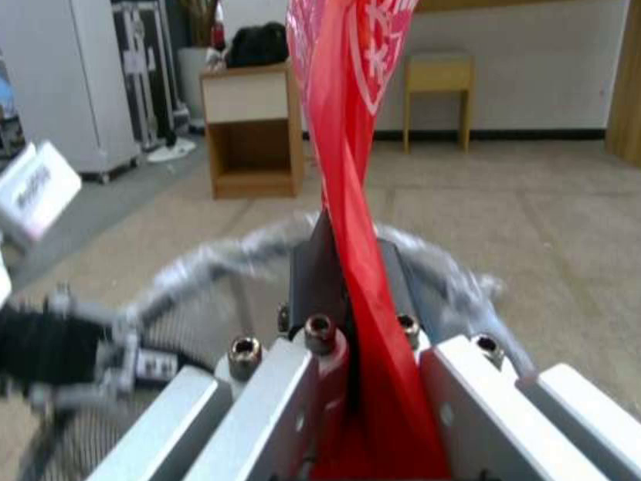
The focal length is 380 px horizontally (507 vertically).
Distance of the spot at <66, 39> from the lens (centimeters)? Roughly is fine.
Approx. 180 centimeters
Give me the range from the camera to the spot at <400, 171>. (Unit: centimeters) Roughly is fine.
Approx. 188 centimeters
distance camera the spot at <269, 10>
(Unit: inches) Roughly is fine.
Approx. 90 inches
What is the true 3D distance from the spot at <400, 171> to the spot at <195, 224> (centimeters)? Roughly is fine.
Approx. 100 centimeters
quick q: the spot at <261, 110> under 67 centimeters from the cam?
No
